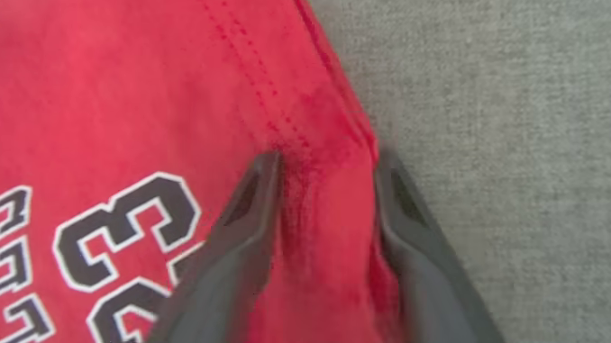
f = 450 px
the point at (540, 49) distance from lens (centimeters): 8.7
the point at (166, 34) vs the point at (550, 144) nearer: point at (550, 144)
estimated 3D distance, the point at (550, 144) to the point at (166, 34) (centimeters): 9.4
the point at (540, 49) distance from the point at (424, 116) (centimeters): 2.8
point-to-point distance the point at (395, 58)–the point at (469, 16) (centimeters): 1.8
